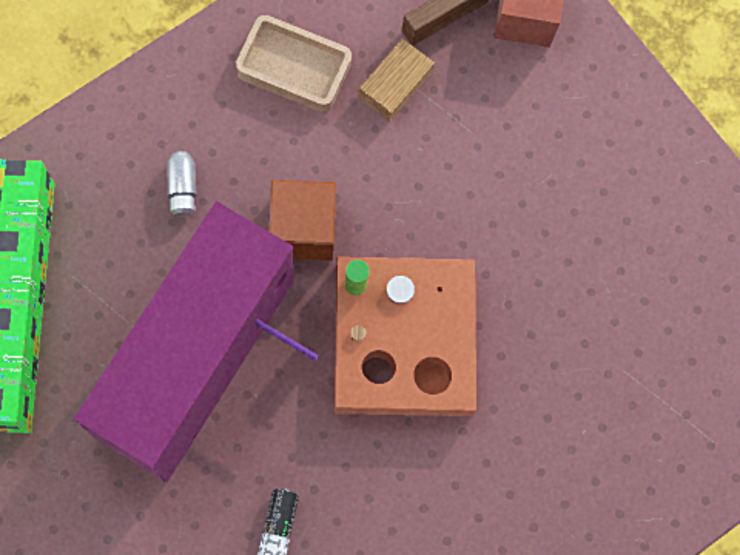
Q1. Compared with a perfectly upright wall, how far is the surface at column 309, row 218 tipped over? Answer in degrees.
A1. 90 degrees

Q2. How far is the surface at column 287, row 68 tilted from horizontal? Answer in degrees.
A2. 0 degrees

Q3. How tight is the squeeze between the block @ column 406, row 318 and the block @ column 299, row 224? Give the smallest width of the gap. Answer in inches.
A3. 0.2 inches

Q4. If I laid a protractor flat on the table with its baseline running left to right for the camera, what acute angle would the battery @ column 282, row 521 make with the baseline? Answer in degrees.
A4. 78 degrees

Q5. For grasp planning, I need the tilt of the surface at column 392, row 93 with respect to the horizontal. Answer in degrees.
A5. 1 degree

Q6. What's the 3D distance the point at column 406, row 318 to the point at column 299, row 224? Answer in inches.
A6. 3.8 inches

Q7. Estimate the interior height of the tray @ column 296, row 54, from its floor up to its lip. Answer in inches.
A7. 0.5 inches

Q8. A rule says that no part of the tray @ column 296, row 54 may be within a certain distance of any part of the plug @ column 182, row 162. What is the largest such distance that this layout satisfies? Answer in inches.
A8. 2.8 inches

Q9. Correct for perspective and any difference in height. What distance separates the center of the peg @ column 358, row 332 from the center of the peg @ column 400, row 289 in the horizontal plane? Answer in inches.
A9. 1.7 inches

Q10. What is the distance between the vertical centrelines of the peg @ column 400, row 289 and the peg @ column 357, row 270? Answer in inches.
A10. 1.2 inches

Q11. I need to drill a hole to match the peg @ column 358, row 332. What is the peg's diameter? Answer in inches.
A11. 0.4 inches

